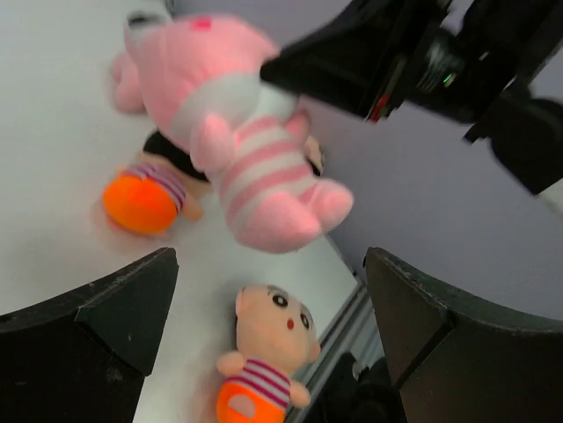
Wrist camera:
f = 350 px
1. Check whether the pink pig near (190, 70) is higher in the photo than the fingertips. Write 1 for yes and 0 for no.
1
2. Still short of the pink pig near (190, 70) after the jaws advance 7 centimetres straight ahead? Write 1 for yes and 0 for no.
1
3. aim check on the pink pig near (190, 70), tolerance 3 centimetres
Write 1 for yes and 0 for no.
0
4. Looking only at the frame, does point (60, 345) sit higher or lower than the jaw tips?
lower
